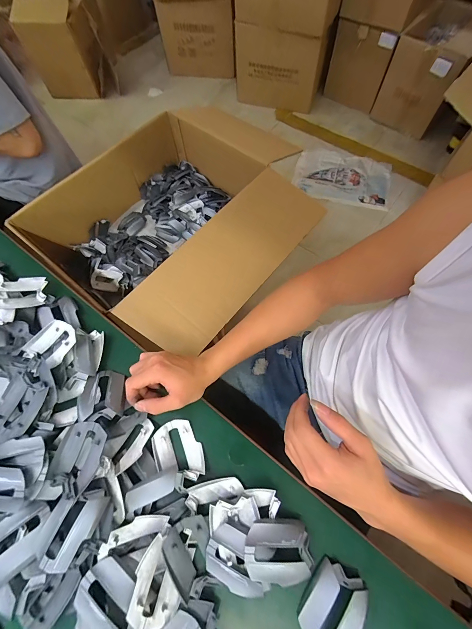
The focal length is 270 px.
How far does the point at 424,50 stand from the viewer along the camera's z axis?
1.22 metres

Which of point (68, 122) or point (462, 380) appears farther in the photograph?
point (68, 122)

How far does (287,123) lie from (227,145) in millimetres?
1394

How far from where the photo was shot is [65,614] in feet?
1.00

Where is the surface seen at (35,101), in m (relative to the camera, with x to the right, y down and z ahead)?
(-0.489, -0.518, 0.673)

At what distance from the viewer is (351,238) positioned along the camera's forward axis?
1449 mm

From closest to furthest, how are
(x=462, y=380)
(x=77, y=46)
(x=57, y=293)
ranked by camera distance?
(x=462, y=380)
(x=57, y=293)
(x=77, y=46)

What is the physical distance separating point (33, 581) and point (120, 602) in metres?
0.10

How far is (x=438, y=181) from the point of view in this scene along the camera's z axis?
118.0 centimetres

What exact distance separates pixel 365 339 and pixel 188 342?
0.978 feet

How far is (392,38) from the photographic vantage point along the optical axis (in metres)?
1.45

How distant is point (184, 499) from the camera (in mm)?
347

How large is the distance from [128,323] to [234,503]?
13.42 inches

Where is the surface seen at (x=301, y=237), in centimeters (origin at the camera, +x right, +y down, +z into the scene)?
(14.6, -17.0, 60.9)

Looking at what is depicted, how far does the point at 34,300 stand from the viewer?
46.7cm

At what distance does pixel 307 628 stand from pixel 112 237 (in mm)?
896

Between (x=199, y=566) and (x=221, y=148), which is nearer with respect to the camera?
(x=199, y=566)

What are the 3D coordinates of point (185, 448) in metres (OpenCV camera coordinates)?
(-0.071, 0.186, 0.383)

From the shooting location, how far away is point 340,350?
0.44 metres

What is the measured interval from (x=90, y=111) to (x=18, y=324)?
76.81 inches

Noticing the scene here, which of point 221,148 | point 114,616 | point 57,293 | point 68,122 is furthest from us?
point 68,122

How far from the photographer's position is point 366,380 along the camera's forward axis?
1.214 feet

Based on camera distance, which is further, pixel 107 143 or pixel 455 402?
pixel 107 143
